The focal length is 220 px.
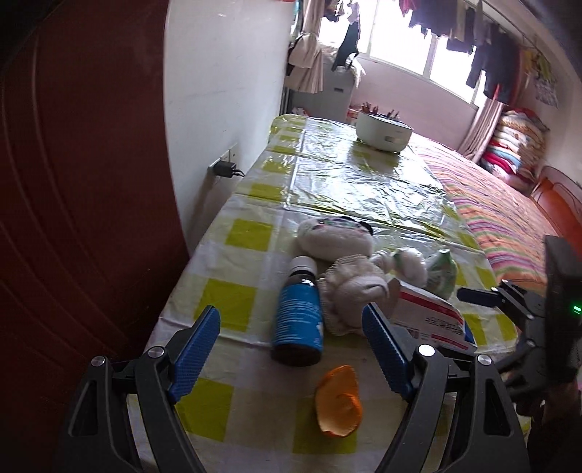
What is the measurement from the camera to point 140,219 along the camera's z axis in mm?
174

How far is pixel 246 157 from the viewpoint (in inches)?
38.73

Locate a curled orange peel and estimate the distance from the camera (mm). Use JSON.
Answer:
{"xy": [339, 400], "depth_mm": 138}

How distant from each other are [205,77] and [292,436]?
0.685m

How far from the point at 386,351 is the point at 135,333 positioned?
0.244m

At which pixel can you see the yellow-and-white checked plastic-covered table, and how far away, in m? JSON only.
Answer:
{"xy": [255, 291], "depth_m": 0.230}

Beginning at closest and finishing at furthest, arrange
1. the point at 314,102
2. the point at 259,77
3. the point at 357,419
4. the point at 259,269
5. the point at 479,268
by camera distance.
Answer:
the point at 357,419 < the point at 259,269 < the point at 479,268 < the point at 259,77 < the point at 314,102

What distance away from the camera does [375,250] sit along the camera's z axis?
1.003 feet

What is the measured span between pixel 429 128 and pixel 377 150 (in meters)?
2.282

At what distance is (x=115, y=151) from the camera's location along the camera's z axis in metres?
0.121

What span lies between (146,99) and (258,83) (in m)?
0.930

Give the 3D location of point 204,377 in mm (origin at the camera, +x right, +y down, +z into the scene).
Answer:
(-74, 111, 158)

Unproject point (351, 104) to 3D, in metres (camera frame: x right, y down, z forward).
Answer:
(0.693, -1.620, 2.100)

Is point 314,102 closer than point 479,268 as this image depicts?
No

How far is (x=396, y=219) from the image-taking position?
14.77 inches

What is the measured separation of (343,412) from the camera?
0.421 ft

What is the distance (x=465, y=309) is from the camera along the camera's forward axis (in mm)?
245

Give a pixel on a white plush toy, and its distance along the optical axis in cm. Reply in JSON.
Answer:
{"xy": [334, 241], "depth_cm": 24.4}

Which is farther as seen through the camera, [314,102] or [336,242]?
[314,102]

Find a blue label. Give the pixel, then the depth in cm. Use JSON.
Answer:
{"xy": [299, 313], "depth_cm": 17.4}

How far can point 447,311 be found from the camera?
18.7 cm
